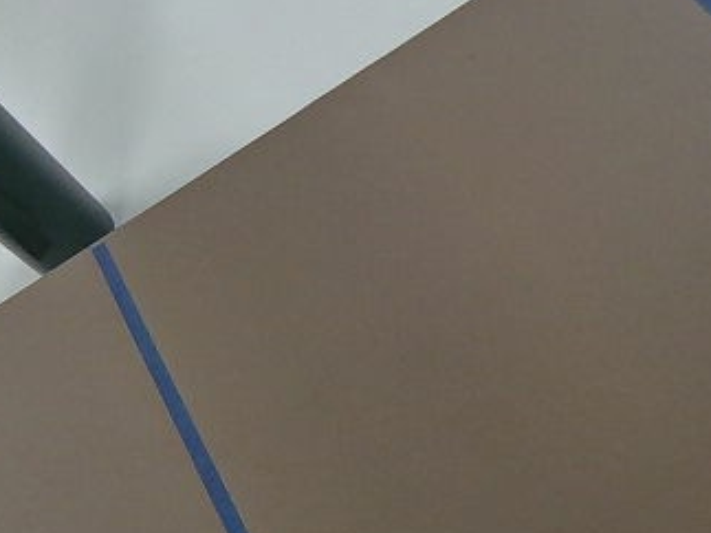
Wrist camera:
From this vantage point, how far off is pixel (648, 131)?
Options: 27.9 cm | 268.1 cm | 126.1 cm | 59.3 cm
59.3 cm
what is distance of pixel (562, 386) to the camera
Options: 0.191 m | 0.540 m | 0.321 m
0.540 m
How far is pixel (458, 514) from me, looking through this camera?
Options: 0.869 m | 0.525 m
0.525 m
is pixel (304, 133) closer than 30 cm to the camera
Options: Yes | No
No
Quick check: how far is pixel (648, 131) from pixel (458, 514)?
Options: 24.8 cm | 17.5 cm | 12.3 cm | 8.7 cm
24.8 cm
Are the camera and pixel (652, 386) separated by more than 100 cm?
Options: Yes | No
No
